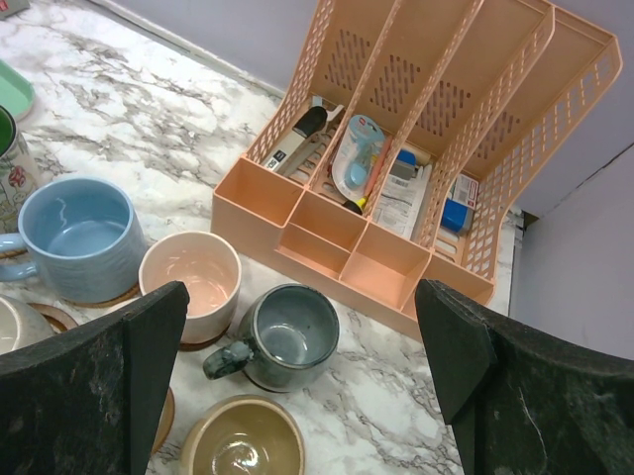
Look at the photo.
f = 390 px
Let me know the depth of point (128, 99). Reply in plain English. 21.8 inches from the camera.
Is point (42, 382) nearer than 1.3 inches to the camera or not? no
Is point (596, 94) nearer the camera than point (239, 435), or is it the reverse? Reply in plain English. The closer one is point (239, 435).
